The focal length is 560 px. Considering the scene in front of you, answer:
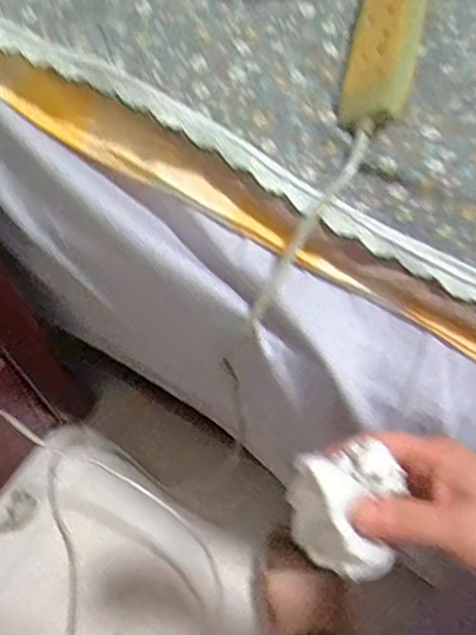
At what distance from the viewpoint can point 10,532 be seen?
80.5 centimetres

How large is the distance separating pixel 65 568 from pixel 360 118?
0.706 m

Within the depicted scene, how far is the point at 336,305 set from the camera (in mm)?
450

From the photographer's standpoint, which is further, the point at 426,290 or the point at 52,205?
the point at 52,205

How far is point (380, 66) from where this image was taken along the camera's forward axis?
0.439m

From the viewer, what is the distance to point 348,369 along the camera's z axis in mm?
443

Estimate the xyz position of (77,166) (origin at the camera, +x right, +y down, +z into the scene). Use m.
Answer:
(-0.144, -0.136, 0.500)

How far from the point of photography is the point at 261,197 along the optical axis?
1.454ft

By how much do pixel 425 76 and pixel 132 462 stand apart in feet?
2.201

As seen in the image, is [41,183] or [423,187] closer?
[423,187]

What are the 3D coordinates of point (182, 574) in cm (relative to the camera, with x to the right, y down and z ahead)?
(-7.9, 36.6, 78.4)

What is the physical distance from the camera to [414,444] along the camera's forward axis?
33.4 centimetres

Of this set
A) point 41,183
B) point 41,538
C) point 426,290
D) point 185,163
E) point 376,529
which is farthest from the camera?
point 41,538

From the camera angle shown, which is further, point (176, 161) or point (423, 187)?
point (176, 161)

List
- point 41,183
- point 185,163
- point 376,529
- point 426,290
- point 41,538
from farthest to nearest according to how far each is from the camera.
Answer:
point 41,538 → point 41,183 → point 185,163 → point 426,290 → point 376,529

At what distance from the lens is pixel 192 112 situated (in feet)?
1.451

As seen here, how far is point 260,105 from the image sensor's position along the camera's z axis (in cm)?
44.9

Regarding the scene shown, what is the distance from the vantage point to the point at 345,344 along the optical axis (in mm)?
445

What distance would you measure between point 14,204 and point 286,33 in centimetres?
30.0

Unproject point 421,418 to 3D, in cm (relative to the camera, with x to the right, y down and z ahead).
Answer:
(14.0, 7.7, 42.4)

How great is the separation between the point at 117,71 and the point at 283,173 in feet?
0.517

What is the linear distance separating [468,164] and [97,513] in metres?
0.696

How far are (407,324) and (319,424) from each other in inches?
4.45
